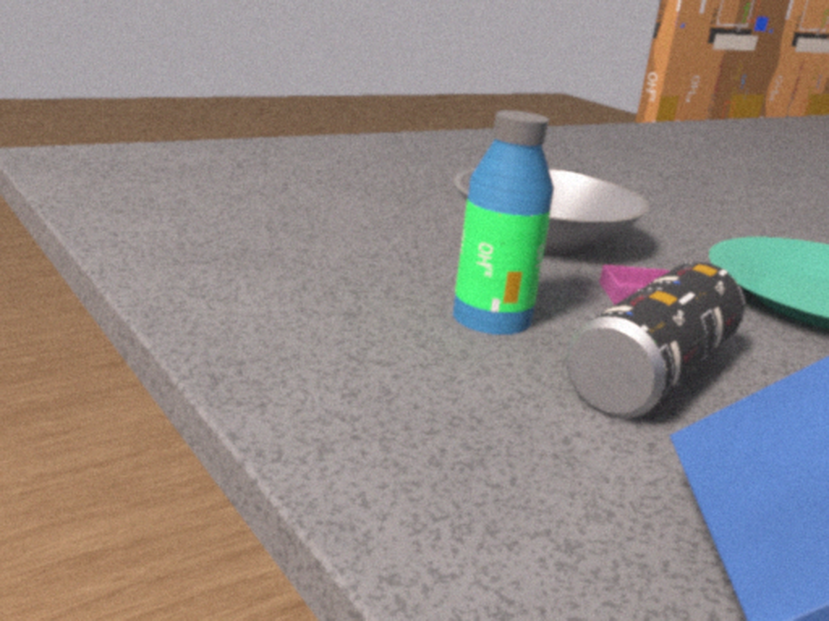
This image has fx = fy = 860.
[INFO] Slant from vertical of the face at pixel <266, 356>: 90°
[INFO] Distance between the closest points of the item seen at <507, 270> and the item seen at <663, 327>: 53 mm
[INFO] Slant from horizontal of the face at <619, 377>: 90°
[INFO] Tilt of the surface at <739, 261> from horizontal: 24°
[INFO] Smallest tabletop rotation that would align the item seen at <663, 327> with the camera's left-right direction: 53°
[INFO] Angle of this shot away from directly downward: 67°
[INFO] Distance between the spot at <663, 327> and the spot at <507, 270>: 106 mm
